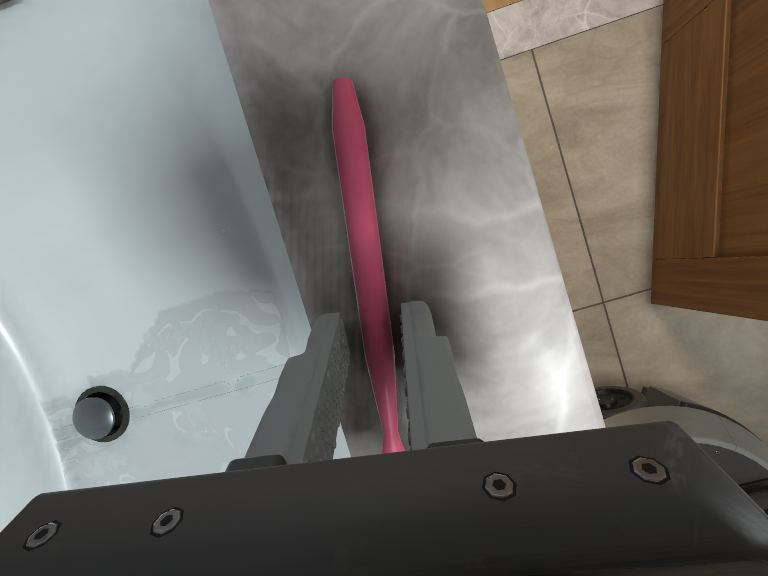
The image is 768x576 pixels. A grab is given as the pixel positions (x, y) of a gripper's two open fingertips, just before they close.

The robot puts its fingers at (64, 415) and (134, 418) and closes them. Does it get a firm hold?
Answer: Yes

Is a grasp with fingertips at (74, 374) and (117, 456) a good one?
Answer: Yes

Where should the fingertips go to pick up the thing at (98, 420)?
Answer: [[81, 386], [118, 443]]

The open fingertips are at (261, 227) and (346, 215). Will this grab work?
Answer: No

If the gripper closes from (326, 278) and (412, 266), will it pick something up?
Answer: Yes

